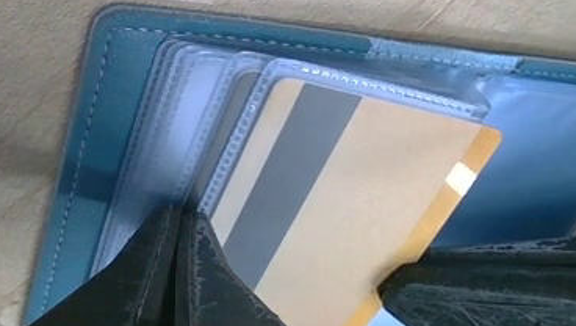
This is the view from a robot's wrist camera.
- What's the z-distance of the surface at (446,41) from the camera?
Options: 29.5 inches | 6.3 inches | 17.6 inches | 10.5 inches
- 6.3 inches
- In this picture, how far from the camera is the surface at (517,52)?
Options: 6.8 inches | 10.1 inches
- 6.8 inches
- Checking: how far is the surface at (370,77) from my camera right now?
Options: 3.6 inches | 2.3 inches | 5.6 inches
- 5.6 inches
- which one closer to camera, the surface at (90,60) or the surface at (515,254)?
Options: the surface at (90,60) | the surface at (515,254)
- the surface at (90,60)
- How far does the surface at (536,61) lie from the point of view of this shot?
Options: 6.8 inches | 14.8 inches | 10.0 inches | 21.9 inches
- 6.8 inches
